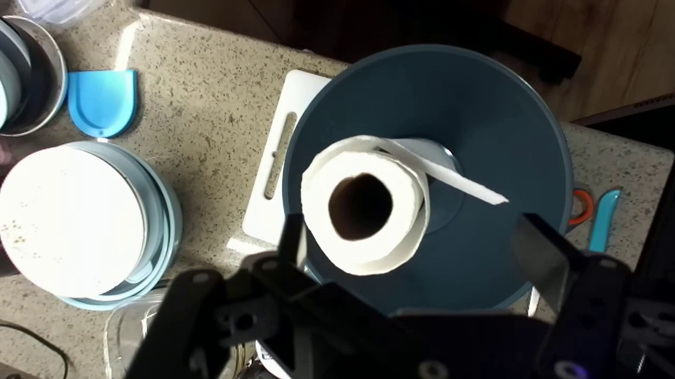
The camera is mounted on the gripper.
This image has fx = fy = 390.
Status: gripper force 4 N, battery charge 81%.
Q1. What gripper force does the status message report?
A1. The reported gripper force is 4 N.

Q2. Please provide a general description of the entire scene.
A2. The photo looks down on a speckled countertop where a roll of white paper rests in a large, dark blue-grey round container. Stacked dishes and a bright blue item lie to the left, while orange and turquoise objects are visible on the right. Black gripper parts extend across the bottom of the view.

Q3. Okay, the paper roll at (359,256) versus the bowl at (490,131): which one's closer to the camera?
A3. The paper roll

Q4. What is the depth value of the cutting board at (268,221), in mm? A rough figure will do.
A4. 560 mm

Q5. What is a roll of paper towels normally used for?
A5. It is normally used for wiping up spills and drying hands or surfaces.

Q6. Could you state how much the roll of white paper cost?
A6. The price of the paper roll cannot be determined from the photo.

